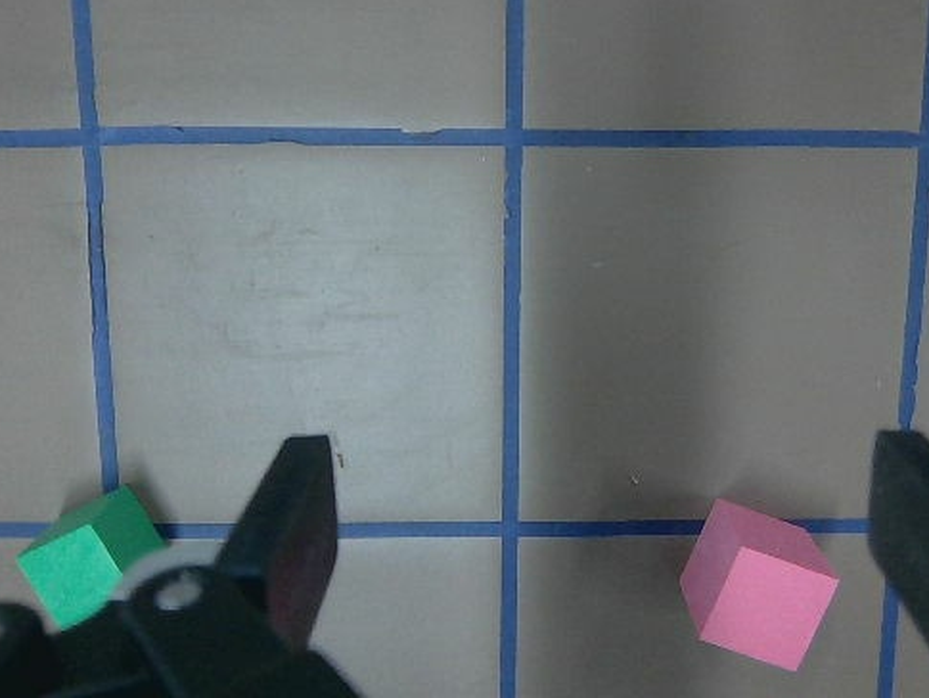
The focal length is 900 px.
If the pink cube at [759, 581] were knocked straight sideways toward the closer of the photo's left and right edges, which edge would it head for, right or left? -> right
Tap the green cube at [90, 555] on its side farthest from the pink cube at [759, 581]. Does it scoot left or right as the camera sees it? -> right
